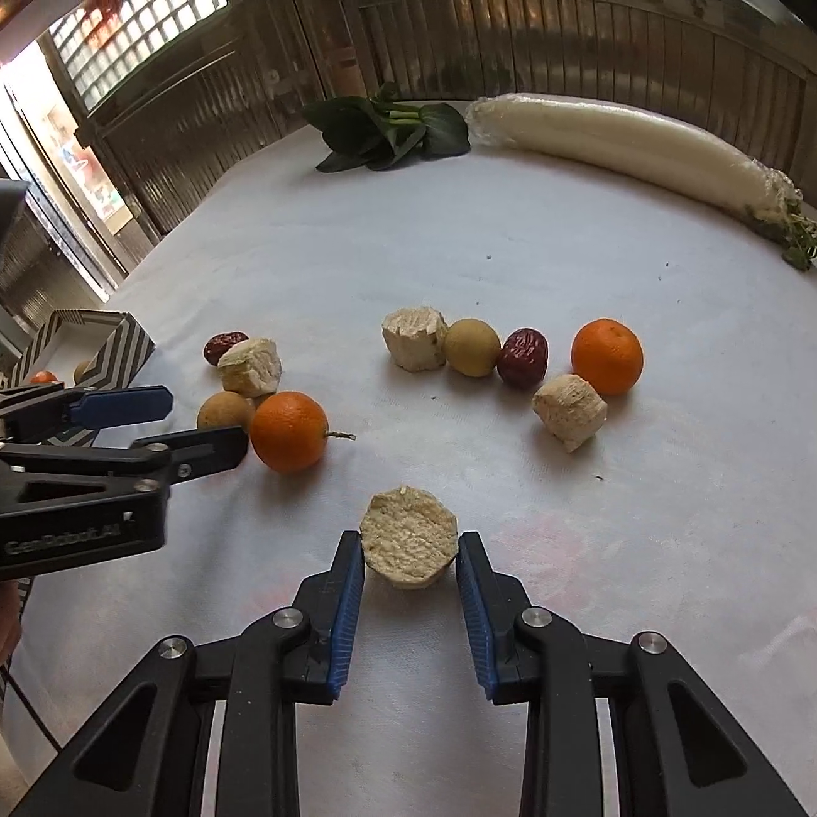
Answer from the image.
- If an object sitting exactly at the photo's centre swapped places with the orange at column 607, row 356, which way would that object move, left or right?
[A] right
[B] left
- A
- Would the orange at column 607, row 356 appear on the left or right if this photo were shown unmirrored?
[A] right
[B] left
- A
